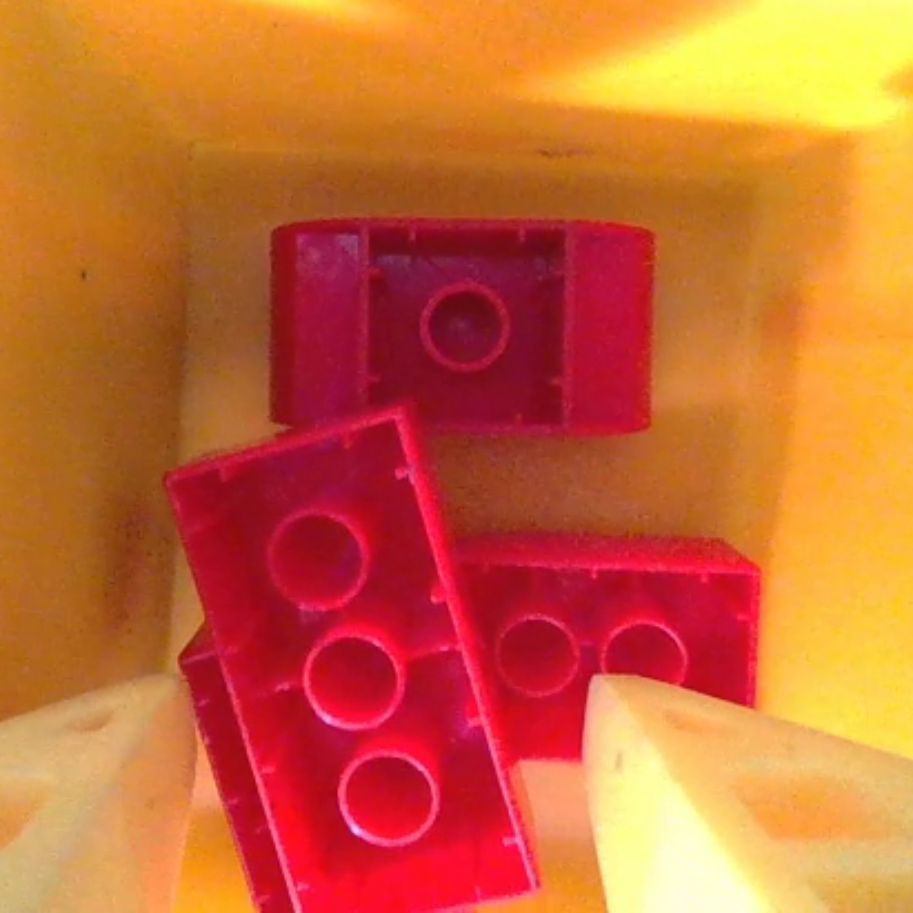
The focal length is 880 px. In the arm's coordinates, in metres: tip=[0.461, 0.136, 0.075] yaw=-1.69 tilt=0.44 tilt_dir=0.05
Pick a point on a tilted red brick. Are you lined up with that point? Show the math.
Tilted red brick: at (352, 669)
Spot straight below the gripper: (399, 667)
Offset right in the picture ≈ -0.006 m
Offset up in the picture ≈ -0.002 m
Picture right, in the arm's axes = (cos(yaw), sin(yaw)) = (cos(-1.69), sin(-1.69)) = (-0.119, -0.993)
Picture up, in the arm's axes = (-sin(yaw), cos(yaw)) = (0.993, -0.119)
Move = offset right × picture right + offset up × picture up = -0.006 × (-0.119, -0.993) + (-0.002) × (0.993, -0.119) = (-0.001, 0.006) m
Goal = tip + move = (0.461, 0.136) + (-0.001, 0.006) = (0.460, 0.142) m
Length of the move = √((-0.001)² + 0.006²) = 0.006 m
Lined up (within 0.02 m)? 0.006 < 0.02, so yes
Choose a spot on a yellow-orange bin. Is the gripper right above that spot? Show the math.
Yellow-orange bin: at (7, 403)
Spot straight below the gripper: (399, 667)
Offset right in the picture ≈ -0.039 m
Offset up in the picture ≈ 0.034 m
Picture right, in the arm's axes = (cos(yaw), sin(yaw)) = (cos(-1.69), sin(-1.69)) = (-0.119, -0.993)
Picture up, in the arm's axes = (-sin(yaw), cos(yaw)) = (0.993, -0.119)
Move = offset right × picture right + offset up × picture up = -0.039 × (-0.119, -0.993) + 0.034 × (0.993, -0.119) = (0.038, 0.035) m
Goal = tip + move = (0.461, 0.136) + (0.038, 0.035) = (0.499, 0.171) m
Length of the move = √(0.038² + 0.035²) = 0.052 m
Lined up (within 0.02 m)? 0.052 ≥ 0.02, so no
